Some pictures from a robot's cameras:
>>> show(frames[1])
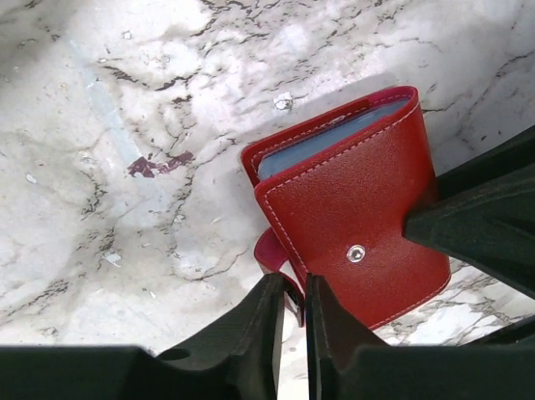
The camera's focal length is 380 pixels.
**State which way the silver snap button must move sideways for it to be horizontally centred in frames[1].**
left

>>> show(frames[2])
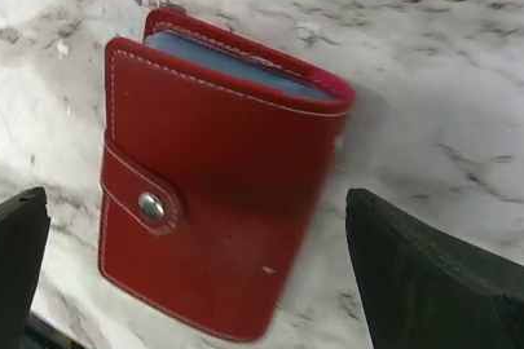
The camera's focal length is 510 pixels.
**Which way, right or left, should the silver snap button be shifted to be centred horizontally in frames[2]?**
right

